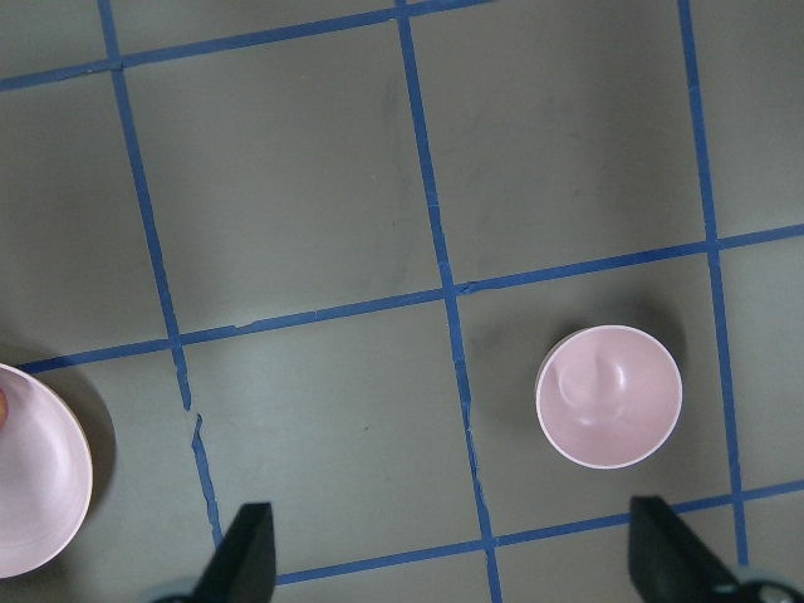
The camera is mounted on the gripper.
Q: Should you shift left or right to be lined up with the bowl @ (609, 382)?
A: Right.
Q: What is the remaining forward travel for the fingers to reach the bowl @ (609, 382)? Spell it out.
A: Thirty-six centimetres.
